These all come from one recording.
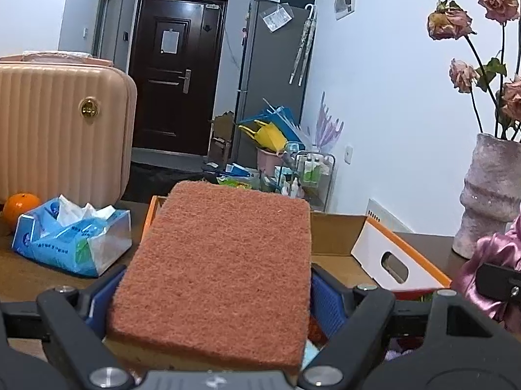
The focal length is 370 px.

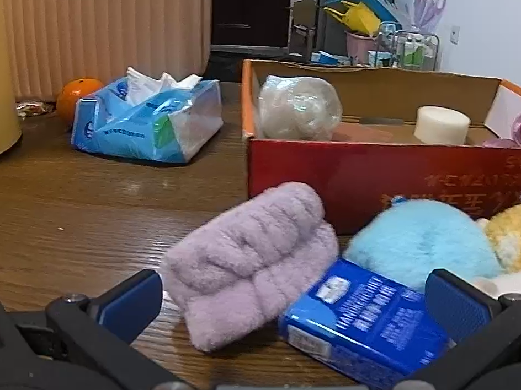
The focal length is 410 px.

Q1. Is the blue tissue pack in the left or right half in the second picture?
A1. right

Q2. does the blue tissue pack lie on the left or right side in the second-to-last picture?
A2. left

